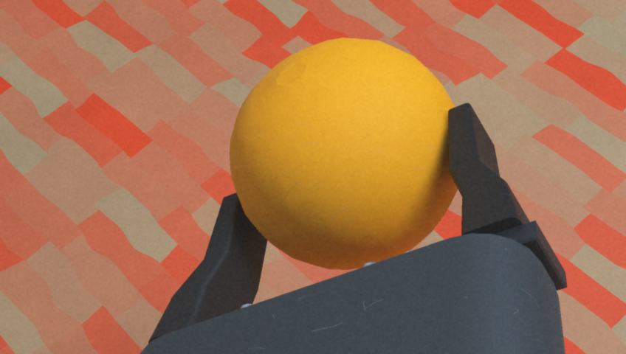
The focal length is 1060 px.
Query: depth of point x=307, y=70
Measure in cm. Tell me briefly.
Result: The depth at point x=307, y=70 is 29 cm.
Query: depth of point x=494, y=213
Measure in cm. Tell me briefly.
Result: The depth at point x=494, y=213 is 24 cm.
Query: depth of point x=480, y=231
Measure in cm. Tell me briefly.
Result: The depth at point x=480, y=231 is 24 cm.
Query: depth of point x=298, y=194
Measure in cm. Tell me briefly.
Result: The depth at point x=298, y=194 is 28 cm.
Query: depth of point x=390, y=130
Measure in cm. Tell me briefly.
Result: The depth at point x=390, y=130 is 27 cm.
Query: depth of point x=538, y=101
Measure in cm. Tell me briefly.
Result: The depth at point x=538, y=101 is 58 cm.
